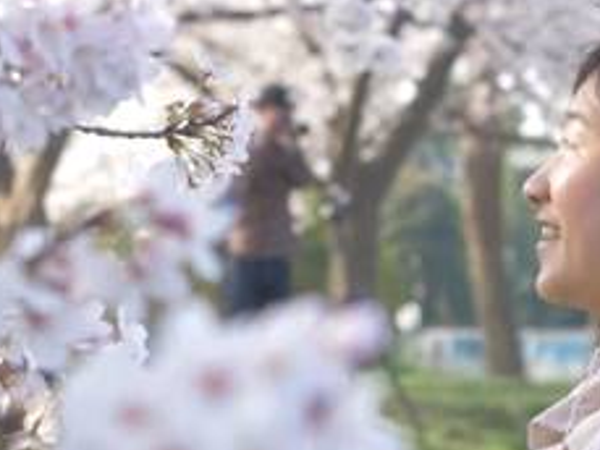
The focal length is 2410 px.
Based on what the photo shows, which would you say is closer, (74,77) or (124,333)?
(74,77)

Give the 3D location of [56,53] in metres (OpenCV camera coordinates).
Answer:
(-0.16, -0.11, 1.61)

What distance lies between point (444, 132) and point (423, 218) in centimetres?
1726

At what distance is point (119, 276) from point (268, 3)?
12.5m

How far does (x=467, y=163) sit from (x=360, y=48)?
6.27 m

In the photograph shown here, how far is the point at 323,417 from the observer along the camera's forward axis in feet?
3.41

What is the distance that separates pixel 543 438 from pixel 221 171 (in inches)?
29.1

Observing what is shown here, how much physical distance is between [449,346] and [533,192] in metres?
29.2

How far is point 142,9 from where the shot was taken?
1633 mm

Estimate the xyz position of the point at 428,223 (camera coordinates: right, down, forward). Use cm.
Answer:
(194, -2, 3654)

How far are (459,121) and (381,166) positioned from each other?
291 centimetres

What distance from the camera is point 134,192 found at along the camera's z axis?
1.48 metres

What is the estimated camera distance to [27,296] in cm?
144

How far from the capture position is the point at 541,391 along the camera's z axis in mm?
14036

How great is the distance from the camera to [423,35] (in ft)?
47.1

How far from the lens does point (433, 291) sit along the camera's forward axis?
38.6 meters

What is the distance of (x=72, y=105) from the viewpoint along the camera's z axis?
5.38 ft

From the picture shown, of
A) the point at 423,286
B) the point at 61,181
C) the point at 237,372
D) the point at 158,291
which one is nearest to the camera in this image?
the point at 237,372

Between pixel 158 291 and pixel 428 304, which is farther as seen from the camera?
pixel 428 304

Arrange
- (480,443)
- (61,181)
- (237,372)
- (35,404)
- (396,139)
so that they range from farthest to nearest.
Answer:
(61,181) > (396,139) > (480,443) > (35,404) > (237,372)

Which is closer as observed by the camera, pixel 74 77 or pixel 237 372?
pixel 237 372

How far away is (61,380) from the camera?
78.0 inches

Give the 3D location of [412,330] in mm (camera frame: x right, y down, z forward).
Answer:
(1653, 1556, 35460)
